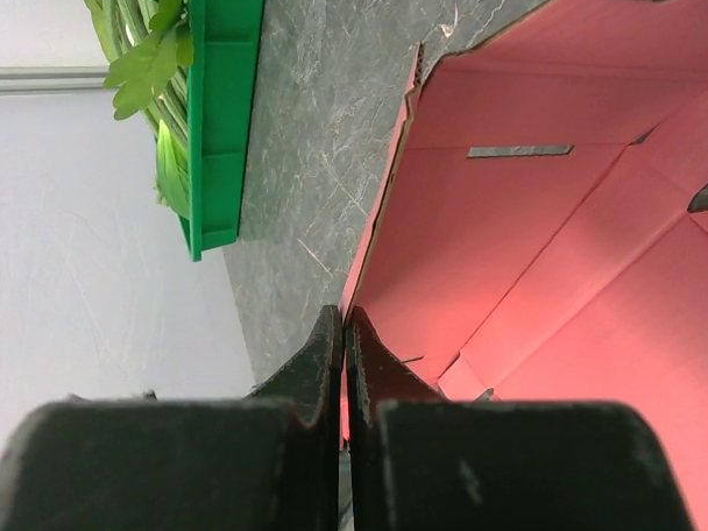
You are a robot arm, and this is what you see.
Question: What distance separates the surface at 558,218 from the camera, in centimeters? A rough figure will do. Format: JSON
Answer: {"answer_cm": 16}

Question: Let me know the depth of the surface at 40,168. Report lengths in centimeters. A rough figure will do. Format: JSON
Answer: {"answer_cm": 69}

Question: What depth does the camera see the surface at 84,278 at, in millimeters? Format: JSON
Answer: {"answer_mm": 692}

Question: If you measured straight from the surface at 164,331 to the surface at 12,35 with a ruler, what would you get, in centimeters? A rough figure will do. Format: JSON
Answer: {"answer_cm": 46}

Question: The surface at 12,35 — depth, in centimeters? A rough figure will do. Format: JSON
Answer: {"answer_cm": 61}

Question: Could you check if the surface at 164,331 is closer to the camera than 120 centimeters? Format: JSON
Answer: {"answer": true}

